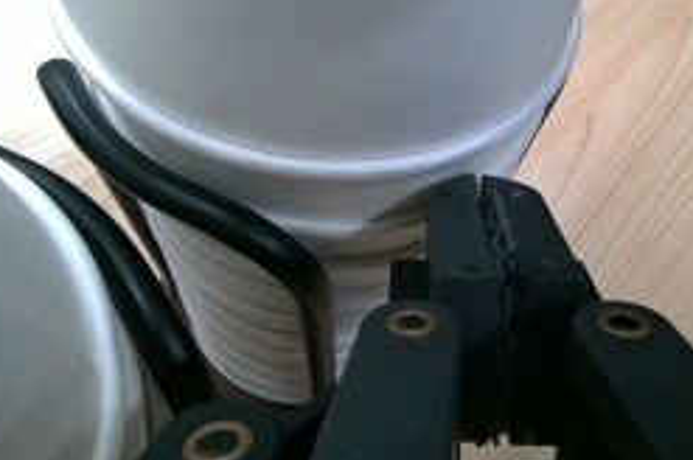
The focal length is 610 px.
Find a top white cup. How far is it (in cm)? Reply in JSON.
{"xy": [329, 18], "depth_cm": 8.0}
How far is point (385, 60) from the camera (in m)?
0.087
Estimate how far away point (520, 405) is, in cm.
8.4
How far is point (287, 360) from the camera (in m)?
0.165
